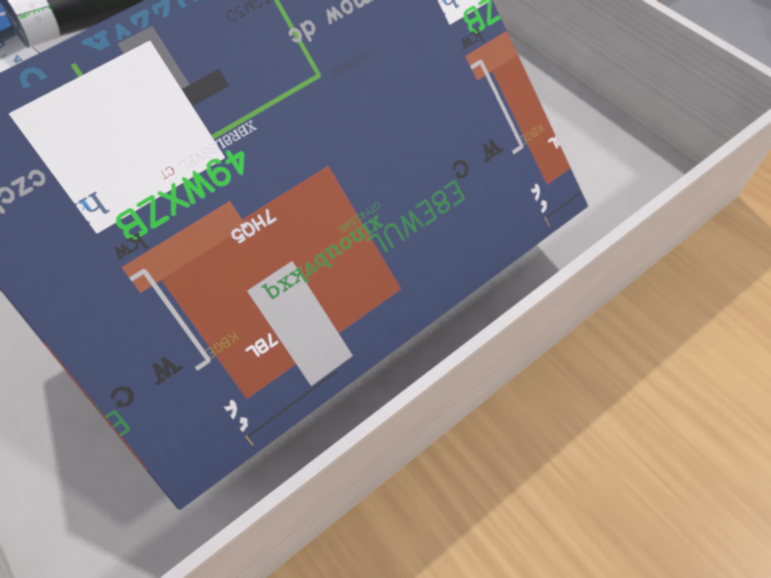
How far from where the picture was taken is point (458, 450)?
28.6 centimetres

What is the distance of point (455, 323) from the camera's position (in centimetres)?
31.5

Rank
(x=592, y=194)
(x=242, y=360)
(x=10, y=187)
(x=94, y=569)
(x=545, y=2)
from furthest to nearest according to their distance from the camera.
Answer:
(x=545, y=2) → (x=592, y=194) → (x=94, y=569) → (x=242, y=360) → (x=10, y=187)

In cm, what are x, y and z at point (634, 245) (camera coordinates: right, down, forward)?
(10.8, -1.9, 27.1)

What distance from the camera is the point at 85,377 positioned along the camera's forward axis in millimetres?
213

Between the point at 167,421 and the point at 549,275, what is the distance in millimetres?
199

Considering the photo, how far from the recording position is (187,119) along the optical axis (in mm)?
217

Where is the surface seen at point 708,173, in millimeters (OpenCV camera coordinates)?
(138, -49, 267)

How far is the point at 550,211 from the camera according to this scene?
0.28m

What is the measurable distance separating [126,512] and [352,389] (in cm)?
11.4

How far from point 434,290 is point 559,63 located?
0.21m

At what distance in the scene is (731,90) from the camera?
30.5cm

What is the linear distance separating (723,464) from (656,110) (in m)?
0.19

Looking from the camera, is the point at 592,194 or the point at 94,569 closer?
the point at 94,569

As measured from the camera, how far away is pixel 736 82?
300mm

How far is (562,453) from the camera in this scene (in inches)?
11.12

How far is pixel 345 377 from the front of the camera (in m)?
0.25

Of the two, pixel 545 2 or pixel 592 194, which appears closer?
pixel 592 194

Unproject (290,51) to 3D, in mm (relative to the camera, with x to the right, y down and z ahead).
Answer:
(-34, -86, 227)

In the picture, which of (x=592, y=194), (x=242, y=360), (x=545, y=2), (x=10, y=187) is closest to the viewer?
(x=10, y=187)

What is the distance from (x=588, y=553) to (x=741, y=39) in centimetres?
171.5

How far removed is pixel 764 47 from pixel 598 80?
1.51 meters
